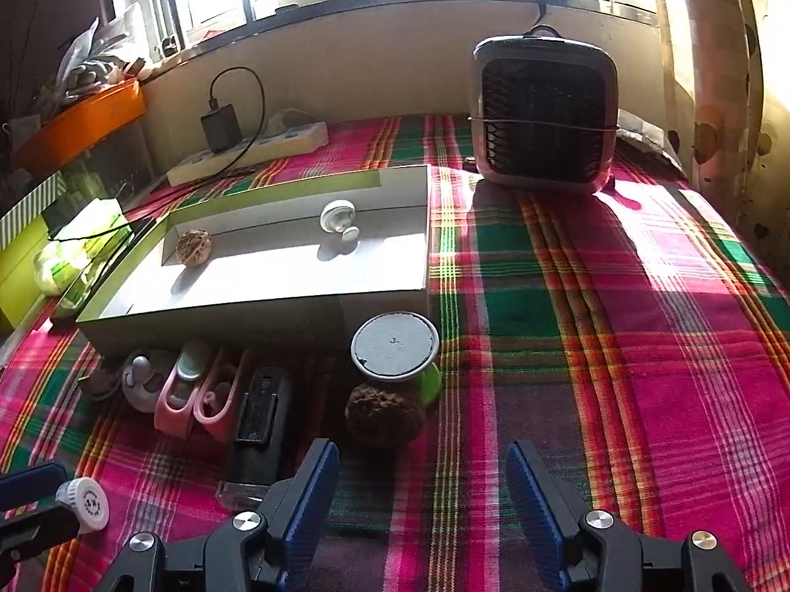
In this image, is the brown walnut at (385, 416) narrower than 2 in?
yep
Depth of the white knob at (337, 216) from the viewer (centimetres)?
24.6 cm
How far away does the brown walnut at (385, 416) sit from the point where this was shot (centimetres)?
13.2 cm
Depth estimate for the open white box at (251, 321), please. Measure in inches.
6.7 in
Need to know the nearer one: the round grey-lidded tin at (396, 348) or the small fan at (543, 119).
the round grey-lidded tin
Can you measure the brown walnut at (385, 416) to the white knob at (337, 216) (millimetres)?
169 mm
